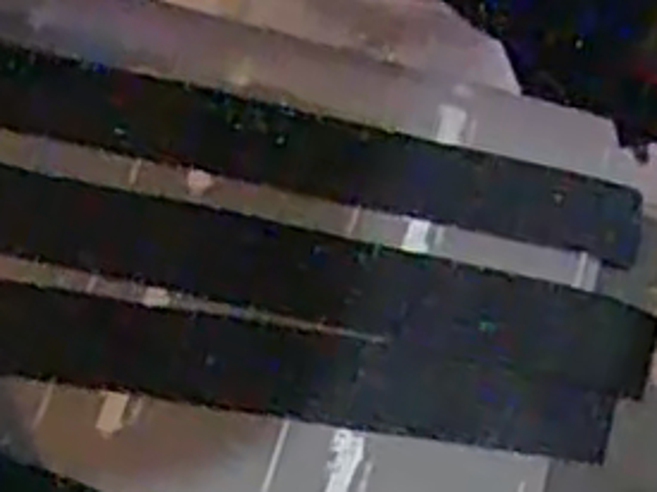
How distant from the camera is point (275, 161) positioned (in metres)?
0.39

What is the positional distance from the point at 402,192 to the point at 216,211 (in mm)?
52

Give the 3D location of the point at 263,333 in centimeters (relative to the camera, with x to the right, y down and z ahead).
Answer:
(-1.7, 2.4, 37.1)

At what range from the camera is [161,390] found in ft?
1.20

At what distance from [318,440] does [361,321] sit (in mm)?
35

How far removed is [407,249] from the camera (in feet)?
1.25

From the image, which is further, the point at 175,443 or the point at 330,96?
the point at 330,96

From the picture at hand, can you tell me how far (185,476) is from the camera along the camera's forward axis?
35.6 cm

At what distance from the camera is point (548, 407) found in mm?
368

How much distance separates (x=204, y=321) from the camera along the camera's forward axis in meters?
0.37

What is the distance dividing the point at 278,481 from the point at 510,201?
10.2 cm

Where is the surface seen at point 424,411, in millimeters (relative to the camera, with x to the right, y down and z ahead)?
(25, 44, 366)

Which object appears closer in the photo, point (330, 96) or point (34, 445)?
point (34, 445)

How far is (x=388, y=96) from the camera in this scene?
403 millimetres

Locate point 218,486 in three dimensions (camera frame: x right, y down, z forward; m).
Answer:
(-0.029, 0.062, 0.356)

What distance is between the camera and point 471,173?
0.39 meters

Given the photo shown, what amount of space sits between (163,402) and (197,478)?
0.02 metres

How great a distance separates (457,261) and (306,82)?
7.0cm

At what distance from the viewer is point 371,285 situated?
0.38 m

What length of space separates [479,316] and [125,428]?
0.10m

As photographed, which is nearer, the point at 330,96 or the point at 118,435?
the point at 118,435
